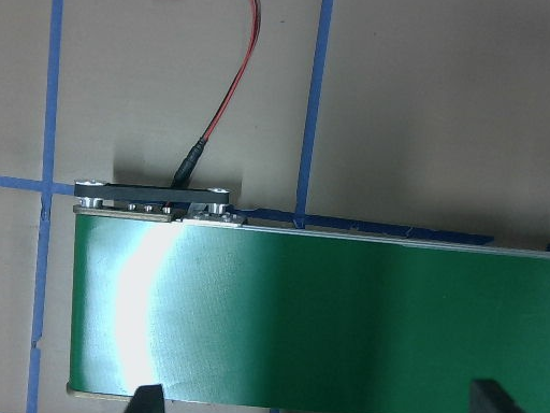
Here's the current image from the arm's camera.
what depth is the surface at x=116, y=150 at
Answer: ~0.466m
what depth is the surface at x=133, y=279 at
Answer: ~0.407m
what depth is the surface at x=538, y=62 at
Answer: ~0.458m
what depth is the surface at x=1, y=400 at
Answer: ~0.495m
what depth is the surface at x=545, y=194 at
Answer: ~0.471m
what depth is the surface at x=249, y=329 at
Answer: ~0.411m
